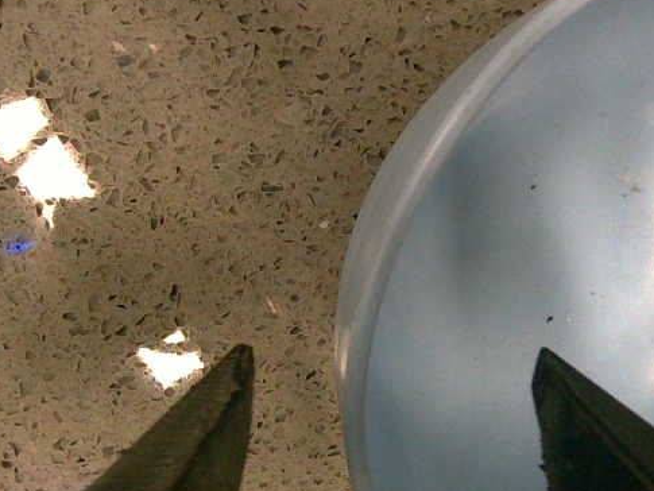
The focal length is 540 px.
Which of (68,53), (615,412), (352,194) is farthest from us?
(352,194)

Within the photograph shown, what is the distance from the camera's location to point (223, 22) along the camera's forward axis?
11.2cm

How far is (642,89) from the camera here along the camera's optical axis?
0.385 ft

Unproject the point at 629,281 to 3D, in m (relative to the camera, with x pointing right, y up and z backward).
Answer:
(0.081, -0.010, -0.142)

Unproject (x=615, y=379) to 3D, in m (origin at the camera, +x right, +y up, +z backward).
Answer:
(0.079, -0.037, -0.143)

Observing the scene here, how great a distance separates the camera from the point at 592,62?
10.9 centimetres

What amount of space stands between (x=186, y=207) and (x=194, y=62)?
3.0cm

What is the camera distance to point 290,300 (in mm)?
129

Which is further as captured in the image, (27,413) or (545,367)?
(27,413)

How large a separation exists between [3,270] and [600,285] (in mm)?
144

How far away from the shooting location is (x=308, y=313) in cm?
13.1

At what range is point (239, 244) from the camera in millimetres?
123

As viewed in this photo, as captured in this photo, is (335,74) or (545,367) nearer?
(545,367)

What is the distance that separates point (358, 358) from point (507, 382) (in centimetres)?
8.4

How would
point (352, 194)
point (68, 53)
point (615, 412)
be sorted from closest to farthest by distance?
point (615, 412)
point (68, 53)
point (352, 194)

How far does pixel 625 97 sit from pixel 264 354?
0.333ft

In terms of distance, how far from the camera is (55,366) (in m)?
0.12

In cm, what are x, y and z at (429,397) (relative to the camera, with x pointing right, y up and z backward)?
(2.5, -3.7, -13.0)

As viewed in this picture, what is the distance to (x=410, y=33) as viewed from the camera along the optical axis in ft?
0.40

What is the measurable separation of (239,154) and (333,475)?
0.292ft

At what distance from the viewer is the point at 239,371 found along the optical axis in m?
0.09

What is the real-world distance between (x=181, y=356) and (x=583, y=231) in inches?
4.15

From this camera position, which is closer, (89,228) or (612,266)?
(89,228)
